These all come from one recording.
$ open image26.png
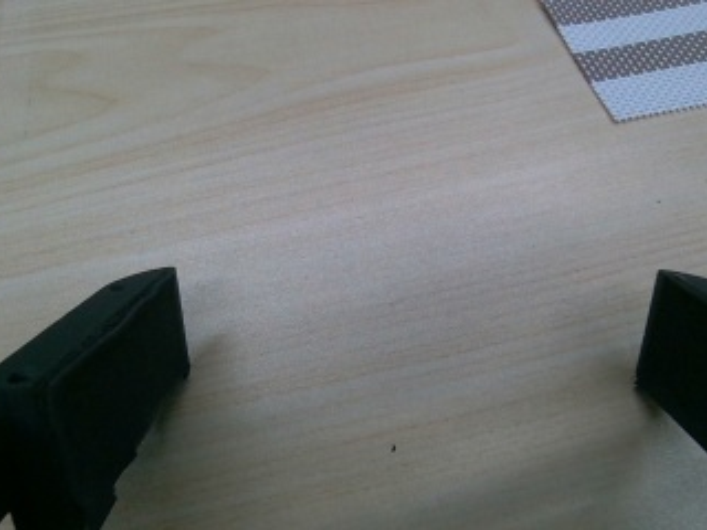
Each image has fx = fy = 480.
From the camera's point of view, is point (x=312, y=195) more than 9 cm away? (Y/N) Y
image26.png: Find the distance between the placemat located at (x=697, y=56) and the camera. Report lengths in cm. ~13.3 cm
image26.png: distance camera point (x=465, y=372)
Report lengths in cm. ~9.6 cm
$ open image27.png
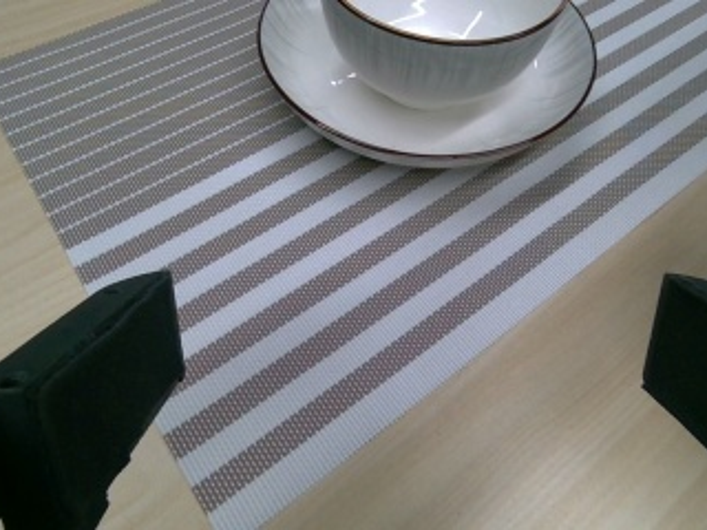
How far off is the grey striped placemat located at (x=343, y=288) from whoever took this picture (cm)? ~21.8 cm
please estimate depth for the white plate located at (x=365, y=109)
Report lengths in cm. ~26.2 cm
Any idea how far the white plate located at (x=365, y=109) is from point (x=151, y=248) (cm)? ~13.2 cm
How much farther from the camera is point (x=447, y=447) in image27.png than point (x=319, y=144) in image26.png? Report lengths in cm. 6.2 cm
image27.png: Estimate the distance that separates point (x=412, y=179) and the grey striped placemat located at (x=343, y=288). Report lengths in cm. ~7.1 cm
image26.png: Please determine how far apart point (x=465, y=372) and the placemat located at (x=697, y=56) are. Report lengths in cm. ~11.7 cm
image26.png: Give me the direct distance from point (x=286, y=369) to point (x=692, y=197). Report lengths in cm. ~10.4 cm
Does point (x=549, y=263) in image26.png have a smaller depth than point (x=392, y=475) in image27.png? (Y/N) Y
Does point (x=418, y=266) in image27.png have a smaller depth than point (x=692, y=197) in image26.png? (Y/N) N
